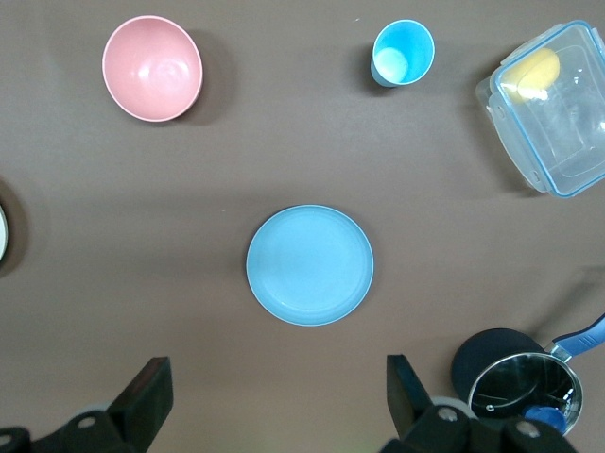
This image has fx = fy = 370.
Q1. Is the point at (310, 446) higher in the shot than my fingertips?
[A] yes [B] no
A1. B

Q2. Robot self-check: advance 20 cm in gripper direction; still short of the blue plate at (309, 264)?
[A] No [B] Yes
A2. B

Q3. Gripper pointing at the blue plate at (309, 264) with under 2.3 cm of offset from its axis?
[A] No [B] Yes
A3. A

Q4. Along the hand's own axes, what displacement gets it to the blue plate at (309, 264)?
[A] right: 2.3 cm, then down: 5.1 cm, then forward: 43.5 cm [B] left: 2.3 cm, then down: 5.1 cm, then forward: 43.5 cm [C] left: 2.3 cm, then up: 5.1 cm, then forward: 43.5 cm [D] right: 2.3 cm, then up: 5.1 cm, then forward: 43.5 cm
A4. A

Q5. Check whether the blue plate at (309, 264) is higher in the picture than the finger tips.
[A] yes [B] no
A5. A

